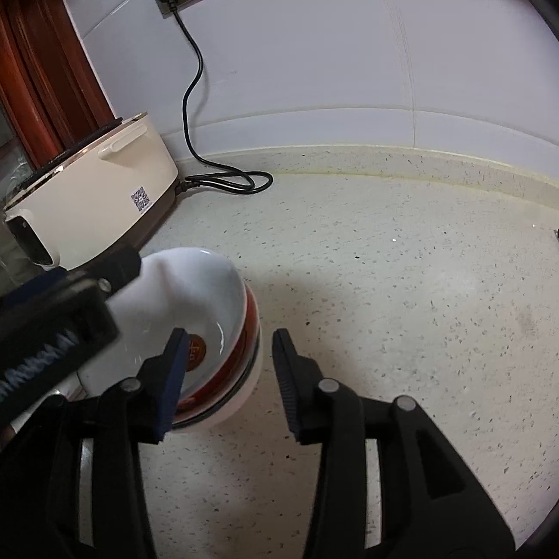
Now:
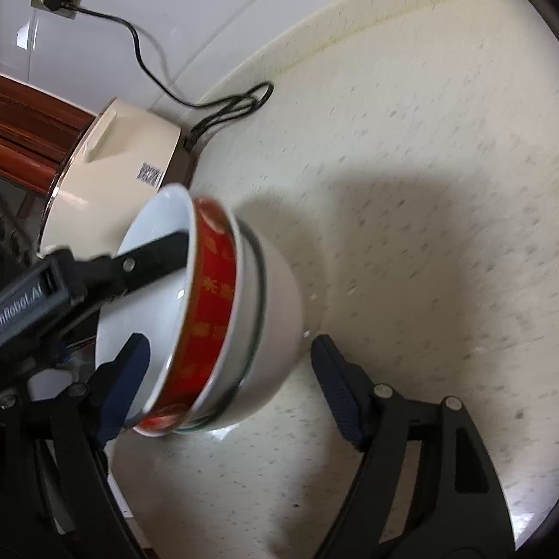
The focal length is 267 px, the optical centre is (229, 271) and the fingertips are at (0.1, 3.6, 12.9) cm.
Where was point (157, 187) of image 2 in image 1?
[142, 214]
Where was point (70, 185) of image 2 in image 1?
[74, 170]
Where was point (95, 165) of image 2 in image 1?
[104, 165]
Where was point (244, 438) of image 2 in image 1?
[173, 451]
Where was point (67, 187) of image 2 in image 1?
[70, 170]
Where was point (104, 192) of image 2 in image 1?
[99, 194]
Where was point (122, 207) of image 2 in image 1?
[106, 216]
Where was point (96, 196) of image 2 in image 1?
[90, 193]
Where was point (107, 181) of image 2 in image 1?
[107, 185]
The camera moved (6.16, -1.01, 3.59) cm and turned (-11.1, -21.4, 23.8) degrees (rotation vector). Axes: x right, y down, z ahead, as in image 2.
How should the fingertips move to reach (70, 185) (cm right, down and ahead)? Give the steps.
Match in image 1: (74, 170)
Lens distortion: large, but it has little effect on this depth
Without the rotation = (74, 170) rotated by (11.1, 21.4, -23.8) degrees = (146, 176)
Parallax in x = 146 - 70 = 76 px
Pixels from centre = 146 - 229 = -83 px
Depth = (focal length * move right - pixels from centre * move ahead) / parallax = (267 * 6.16 - (-83) * 3.59) / 76 = (1644.72 - (-297.97)) / 76 = 1942.69 / 76 = 25.6 cm
Right of the camera ~ -18.4 cm
Down from the camera ~ -9.9 cm
Offset = (right, down, depth) - fingertips = (-18.4, -9.9, 25.6) - (0.1, 3.6, 12.9) = (-18.5, -13.5, 12.7) cm
Between the fingers? no
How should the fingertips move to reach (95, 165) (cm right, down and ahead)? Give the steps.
Match in image 1: (104, 165)
Lens distortion: large, but it has little effect on this depth
Without the rotation = (104, 165) rotated by (11.1, 21.4, -23.8) degrees = (165, 158)
Parallax in x = 165 - 95 = 70 px
Pixels from centre = 165 - 229 = -64 px
Depth = (focal length * move right - pixels from centre * move ahead) / parallax = (267 * 6.16 - (-64) * 3.59) / 70 = (1644.72 - (-229.76)) / 70 = 1874.48 / 70 = 26.8 cm
Right of the camera ~ -15.9 cm
Down from the camera ~ -12.4 cm
Offset = (right, down, depth) - fingertips = (-15.9, -12.4, 26.8) - (0.1, 3.6, 12.9) = (-16.0, -16.0, 13.9) cm
Between the fingers? no
